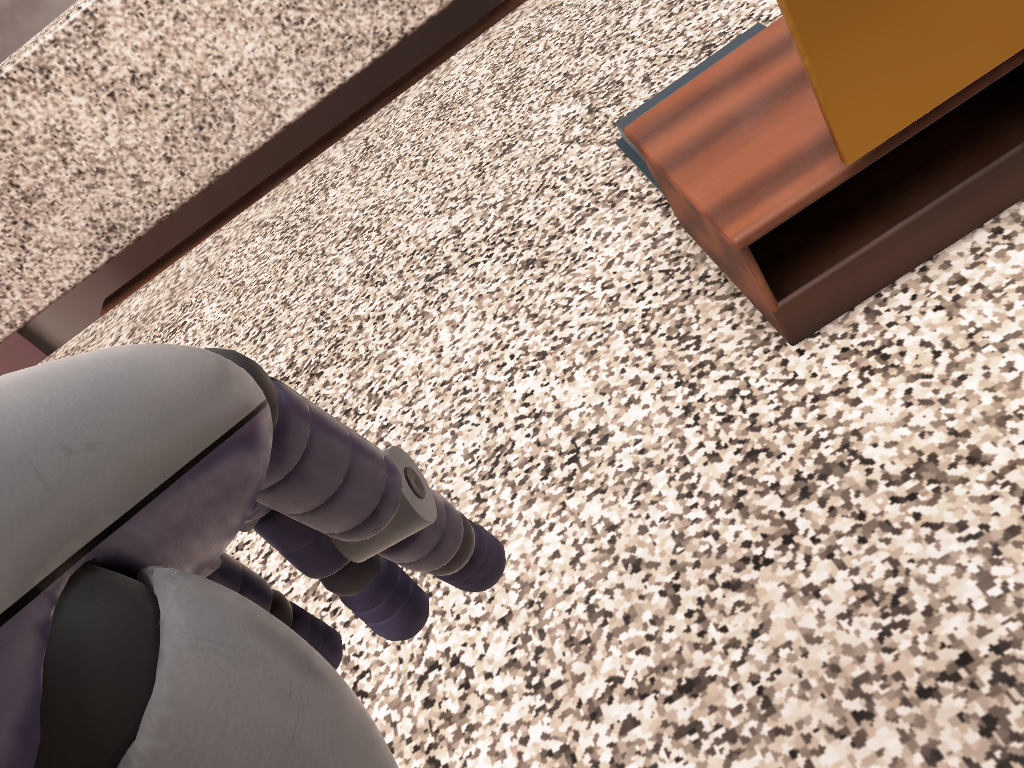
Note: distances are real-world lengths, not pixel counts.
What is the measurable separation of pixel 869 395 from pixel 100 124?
0.982 meters

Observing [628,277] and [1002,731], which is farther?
[628,277]

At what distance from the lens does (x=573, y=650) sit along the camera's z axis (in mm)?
395

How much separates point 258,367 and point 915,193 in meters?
0.409

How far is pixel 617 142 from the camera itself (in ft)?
2.141

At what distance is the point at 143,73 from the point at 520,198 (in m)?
0.608

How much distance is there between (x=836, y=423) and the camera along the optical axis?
397 mm

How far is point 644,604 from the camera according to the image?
0.390 m

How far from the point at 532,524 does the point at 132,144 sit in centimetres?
86.6

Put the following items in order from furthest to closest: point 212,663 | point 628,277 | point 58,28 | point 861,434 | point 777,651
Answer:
1. point 58,28
2. point 628,277
3. point 861,434
4. point 777,651
5. point 212,663

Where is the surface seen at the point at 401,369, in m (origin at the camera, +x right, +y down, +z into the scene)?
(-0.075, -0.010, 0.620)

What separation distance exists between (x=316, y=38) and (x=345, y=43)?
0.034 m

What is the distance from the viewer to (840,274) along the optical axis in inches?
16.55

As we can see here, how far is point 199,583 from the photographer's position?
0.085 meters

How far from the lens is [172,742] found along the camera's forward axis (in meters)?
0.073

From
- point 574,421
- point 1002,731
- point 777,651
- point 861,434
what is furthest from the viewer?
point 574,421

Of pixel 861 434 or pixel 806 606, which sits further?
pixel 861 434

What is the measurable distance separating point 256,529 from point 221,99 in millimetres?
1009

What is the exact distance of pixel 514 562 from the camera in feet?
1.467

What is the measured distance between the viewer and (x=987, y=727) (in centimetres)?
29.0

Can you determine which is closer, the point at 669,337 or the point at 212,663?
the point at 212,663

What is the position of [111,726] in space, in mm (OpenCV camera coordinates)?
(-32, 27, 72)

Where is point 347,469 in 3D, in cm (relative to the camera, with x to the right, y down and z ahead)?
(-2.8, 1.5, 15.6)
